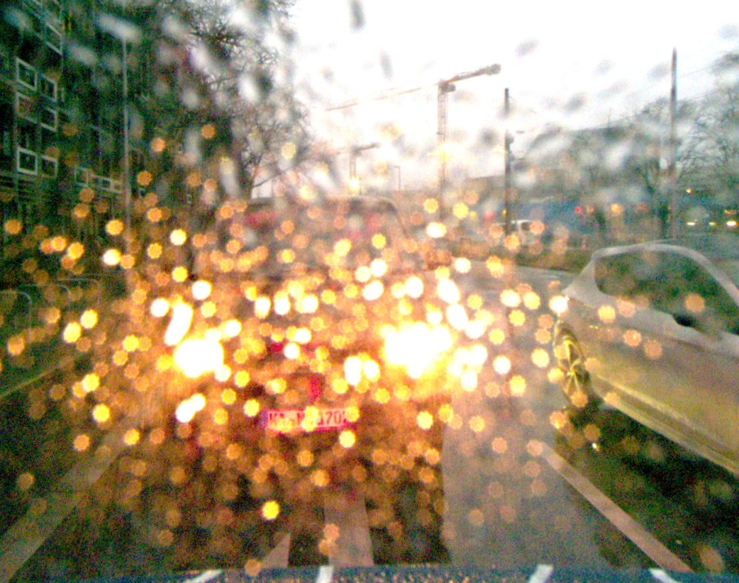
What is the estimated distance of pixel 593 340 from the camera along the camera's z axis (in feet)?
17.2

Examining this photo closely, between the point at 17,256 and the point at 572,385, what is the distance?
3066cm

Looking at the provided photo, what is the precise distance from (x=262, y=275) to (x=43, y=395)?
11.3 feet

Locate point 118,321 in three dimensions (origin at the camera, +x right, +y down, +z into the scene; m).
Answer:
(-5.24, 0.59, 13.12)

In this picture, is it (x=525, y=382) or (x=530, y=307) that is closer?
(x=525, y=382)

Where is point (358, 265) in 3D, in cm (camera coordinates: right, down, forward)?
(-11, -22, 531)

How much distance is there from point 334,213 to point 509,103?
34.9 meters

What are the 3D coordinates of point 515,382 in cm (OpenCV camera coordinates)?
(158, 97, 731)

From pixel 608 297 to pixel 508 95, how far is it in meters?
35.0

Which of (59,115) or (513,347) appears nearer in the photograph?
(513,347)

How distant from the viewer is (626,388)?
4.90 meters

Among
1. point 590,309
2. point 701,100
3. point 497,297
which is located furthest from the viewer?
point 701,100

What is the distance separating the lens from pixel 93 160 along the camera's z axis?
42.9m

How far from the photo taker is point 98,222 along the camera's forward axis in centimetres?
4217

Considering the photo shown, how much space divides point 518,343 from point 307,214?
513 centimetres

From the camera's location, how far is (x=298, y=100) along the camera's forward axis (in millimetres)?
62246

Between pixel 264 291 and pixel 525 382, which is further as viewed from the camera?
pixel 525 382

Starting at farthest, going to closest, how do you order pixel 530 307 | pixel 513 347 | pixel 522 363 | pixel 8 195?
pixel 8 195, pixel 530 307, pixel 513 347, pixel 522 363

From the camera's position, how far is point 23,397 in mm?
7052

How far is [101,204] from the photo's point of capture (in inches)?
1555

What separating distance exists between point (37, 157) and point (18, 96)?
10.4 ft

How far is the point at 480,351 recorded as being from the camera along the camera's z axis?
902 cm

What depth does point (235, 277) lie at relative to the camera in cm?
546
